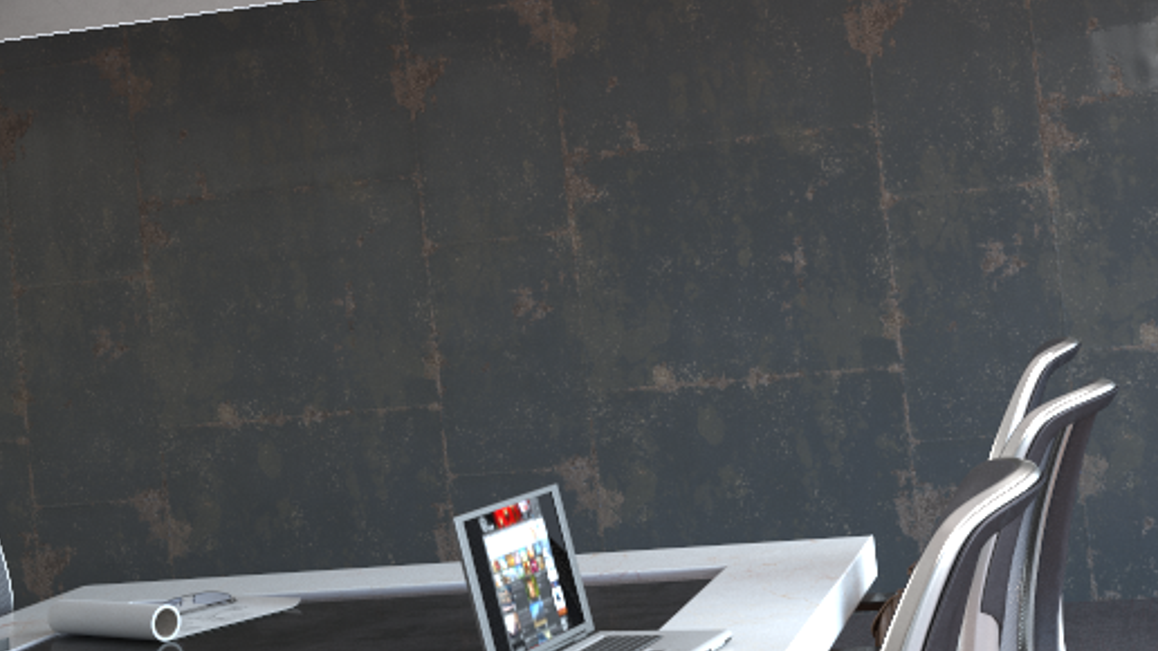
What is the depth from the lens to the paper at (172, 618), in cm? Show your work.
Edge pixels: (45, 602), (287, 610)
Real size across the view: about 50.3 cm
Apparent size = sqrt((287 - 45)^2 + (610 - 602)^2) = 242 px
Focal length: about 1990 px
Distance from the camera = focal length * real size / apparent size = 1990 * 50.3 / 242 = 413.6 cm
